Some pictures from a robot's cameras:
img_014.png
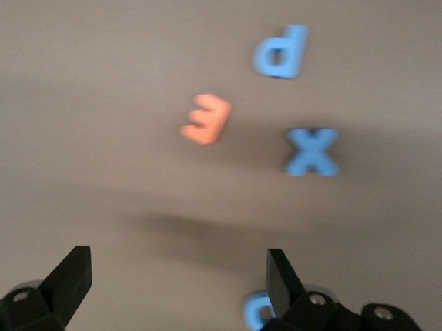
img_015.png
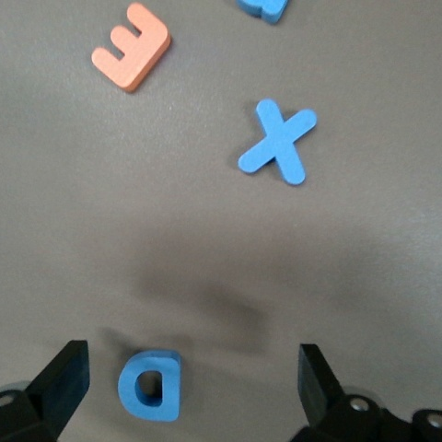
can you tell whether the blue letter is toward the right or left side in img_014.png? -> right
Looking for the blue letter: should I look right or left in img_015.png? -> left
